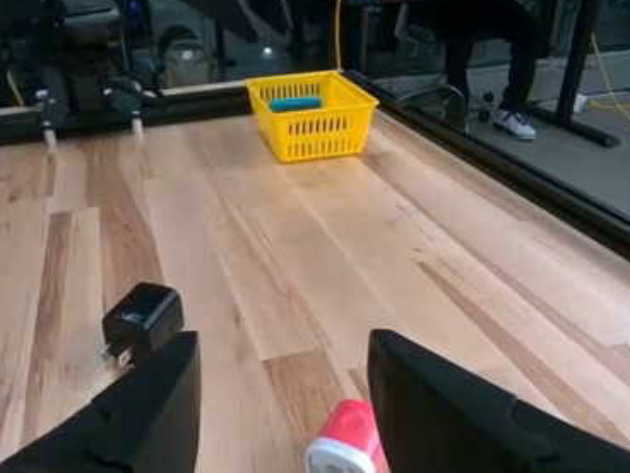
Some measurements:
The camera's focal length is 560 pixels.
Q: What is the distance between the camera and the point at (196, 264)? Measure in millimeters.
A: Around 418 mm
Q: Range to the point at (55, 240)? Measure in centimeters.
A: Around 45.2 cm
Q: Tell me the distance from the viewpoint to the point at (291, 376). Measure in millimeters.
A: Around 309 mm
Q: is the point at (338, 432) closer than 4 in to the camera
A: Nope
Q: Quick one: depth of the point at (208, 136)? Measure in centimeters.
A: Around 70.6 cm
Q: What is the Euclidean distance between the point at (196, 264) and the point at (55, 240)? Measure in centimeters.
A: Around 13.7 cm
